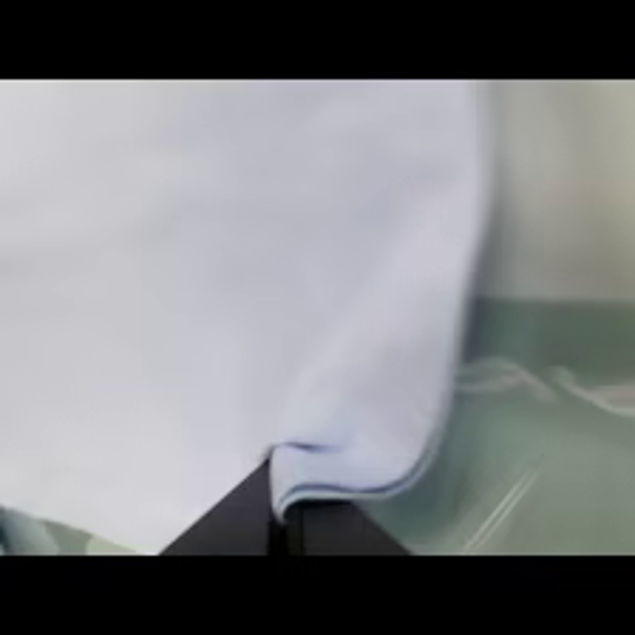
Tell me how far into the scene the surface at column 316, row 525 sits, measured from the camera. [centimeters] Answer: 14.7
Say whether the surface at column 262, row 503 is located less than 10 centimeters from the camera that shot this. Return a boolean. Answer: False
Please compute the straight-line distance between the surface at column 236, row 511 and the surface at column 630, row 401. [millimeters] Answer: 90
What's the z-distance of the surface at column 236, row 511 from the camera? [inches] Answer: 6.0
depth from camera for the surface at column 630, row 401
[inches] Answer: 5.5
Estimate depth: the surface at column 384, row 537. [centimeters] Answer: 14.0
